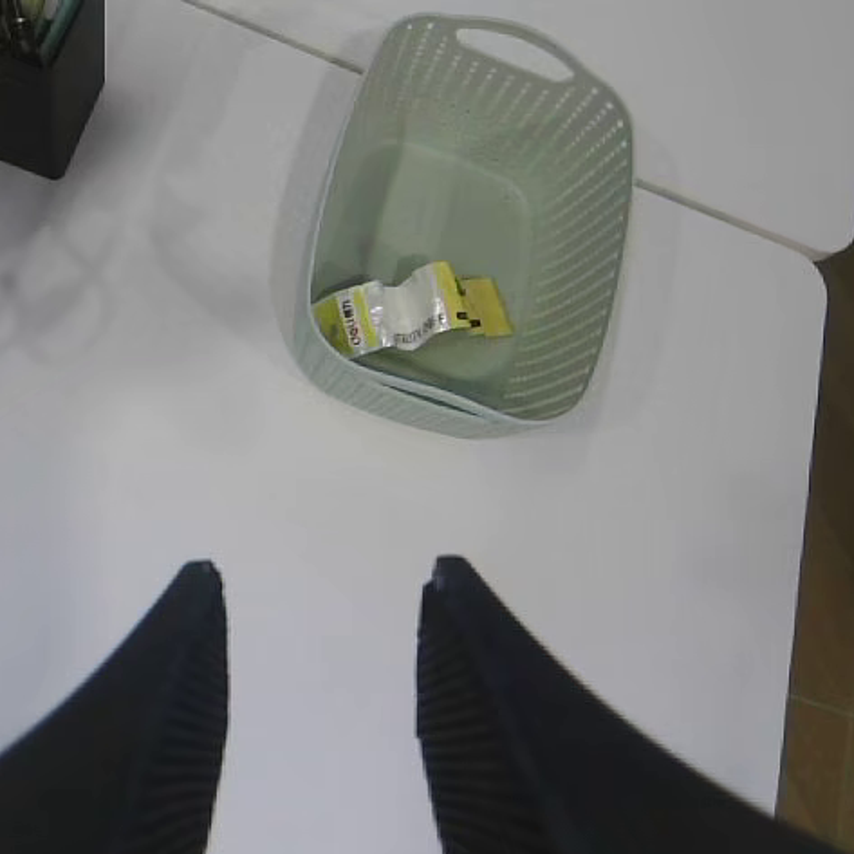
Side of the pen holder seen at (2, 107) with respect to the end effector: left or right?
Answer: Left.
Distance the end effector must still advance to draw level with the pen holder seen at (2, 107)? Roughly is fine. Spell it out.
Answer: Fourteen inches.
